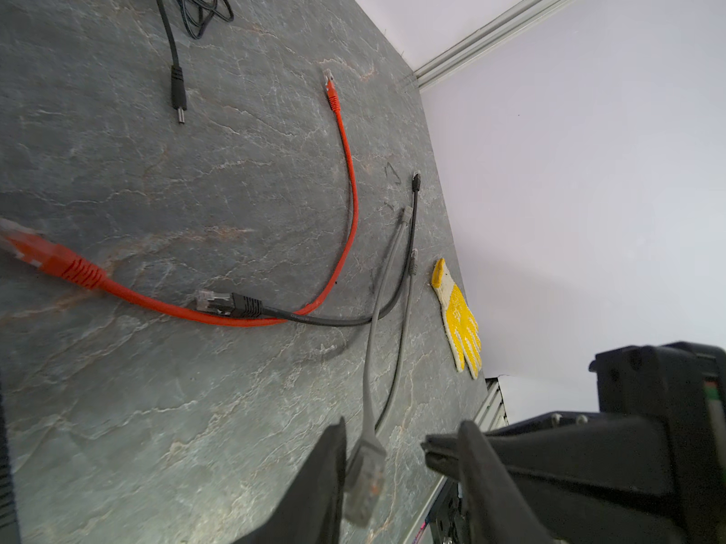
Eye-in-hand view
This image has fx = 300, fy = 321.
Which sits in front relative to the camera, point (x=624, y=181) or point (x=252, y=177)? Format: JSON -> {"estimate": "point (x=252, y=177)"}
Which is closer: point (x=190, y=327), point (x=74, y=258)? Format: JSON -> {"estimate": "point (x=74, y=258)"}
distance from point (x=74, y=258) to point (x=434, y=496) (mm)? Format: JSON -> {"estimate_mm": 417}
Is point (x=459, y=350) nearer to the point the photo was taken from than point (x=262, y=67)? Format: JSON -> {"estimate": false}
What distance is point (x=434, y=496) from the camera at (mm)? Format: JSON -> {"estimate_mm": 382}
Work out how far point (x=252, y=177) is from point (x=459, y=350). Report lengths in mm. Format: JSON -> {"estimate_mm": 424}
